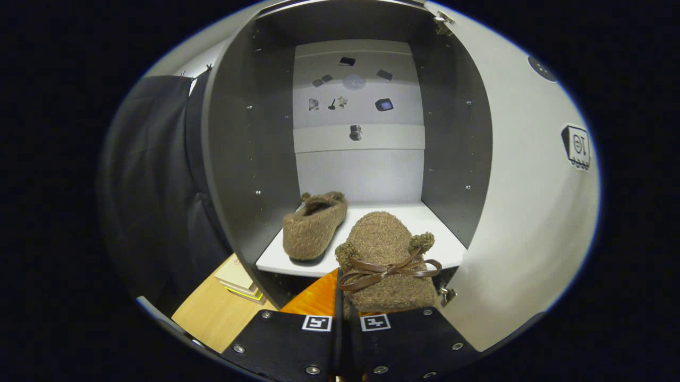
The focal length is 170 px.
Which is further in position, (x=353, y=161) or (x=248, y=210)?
(x=353, y=161)

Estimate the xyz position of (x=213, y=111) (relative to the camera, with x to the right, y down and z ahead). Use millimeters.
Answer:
(-153, -115, 132)

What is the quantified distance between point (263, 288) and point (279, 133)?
0.35 meters

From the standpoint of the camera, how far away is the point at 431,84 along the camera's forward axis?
0.893 ft

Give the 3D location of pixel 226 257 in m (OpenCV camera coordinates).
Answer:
(-0.657, 0.380, 0.748)

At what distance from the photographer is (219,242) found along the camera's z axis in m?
0.74

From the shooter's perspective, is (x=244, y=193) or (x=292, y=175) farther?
(x=292, y=175)

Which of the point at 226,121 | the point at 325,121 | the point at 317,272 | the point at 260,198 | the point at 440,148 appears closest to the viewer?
the point at 226,121

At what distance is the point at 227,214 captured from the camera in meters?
0.18

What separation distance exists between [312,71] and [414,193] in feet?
1.59

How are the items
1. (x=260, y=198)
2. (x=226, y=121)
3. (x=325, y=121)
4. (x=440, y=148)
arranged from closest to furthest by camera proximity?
(x=226, y=121)
(x=260, y=198)
(x=440, y=148)
(x=325, y=121)

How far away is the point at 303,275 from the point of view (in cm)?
22.3

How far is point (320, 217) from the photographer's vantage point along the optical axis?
242 mm

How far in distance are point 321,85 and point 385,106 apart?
180 millimetres

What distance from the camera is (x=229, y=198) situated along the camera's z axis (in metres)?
0.19

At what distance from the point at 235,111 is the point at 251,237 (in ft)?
0.70

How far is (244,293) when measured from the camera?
0.37 m

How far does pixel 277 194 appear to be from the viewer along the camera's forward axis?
332 millimetres

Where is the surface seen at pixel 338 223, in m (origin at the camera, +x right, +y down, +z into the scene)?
(-0.012, 0.051, 0.302)

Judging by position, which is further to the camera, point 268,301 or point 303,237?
point 268,301

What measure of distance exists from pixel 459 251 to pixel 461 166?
161 millimetres

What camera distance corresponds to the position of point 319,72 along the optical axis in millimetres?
345

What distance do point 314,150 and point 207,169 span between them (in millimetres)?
304
